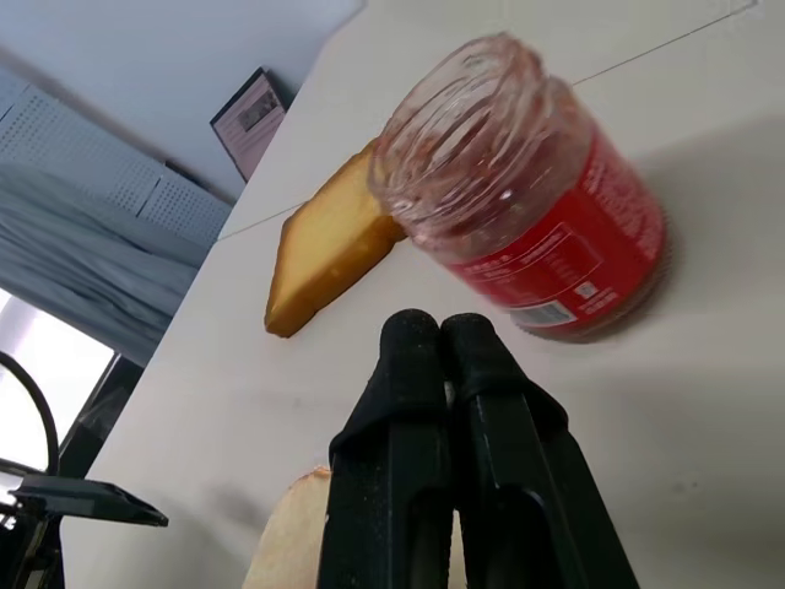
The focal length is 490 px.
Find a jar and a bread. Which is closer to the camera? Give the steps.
Jar: pixel (497, 172), depth ≈ 11.0 cm
Bread: pixel (339, 233), depth ≈ 29.6 cm
Comparison: 11.0 < 29.6
Closer: jar
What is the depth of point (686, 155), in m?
0.160
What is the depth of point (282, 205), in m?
0.495
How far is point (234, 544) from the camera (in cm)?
24.6
